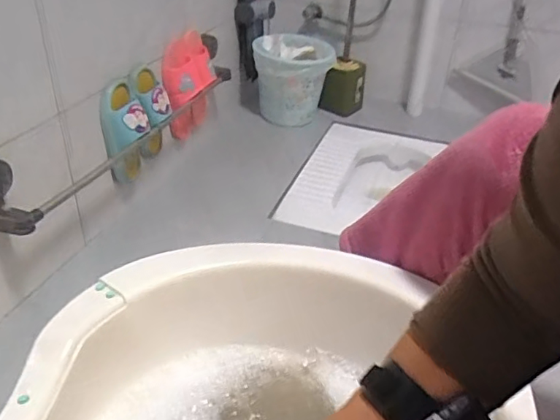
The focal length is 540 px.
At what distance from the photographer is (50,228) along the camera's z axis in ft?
3.12

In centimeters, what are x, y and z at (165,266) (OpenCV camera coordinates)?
(-14.5, 7.2, 68.2)

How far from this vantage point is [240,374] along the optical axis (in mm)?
699

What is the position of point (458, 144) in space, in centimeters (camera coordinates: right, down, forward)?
(19.8, -7.3, 59.2)

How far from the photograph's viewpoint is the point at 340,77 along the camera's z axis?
1582 mm

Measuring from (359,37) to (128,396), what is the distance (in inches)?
52.09

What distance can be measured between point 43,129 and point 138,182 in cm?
32.4

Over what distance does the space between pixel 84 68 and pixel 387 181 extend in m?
0.85

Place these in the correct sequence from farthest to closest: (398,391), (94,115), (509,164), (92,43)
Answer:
(92,43)
(94,115)
(509,164)
(398,391)

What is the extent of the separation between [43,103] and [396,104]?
3.353 ft

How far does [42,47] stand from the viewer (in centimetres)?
111.1

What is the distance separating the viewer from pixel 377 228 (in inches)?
28.95

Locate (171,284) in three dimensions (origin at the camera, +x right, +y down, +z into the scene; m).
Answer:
(-0.133, 0.092, 0.660)

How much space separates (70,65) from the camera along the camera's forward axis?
1211 mm

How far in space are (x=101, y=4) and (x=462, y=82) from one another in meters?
1.05

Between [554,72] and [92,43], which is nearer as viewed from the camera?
[92,43]

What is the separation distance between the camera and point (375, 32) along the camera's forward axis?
64.58 inches

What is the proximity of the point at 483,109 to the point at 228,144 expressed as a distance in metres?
0.81

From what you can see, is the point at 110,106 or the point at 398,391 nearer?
the point at 398,391

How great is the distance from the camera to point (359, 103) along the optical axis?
5.474ft

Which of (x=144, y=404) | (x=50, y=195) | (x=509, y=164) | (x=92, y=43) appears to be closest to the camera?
(x=509, y=164)

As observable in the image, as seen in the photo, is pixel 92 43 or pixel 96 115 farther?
pixel 92 43

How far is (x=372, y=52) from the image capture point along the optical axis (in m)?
1.65
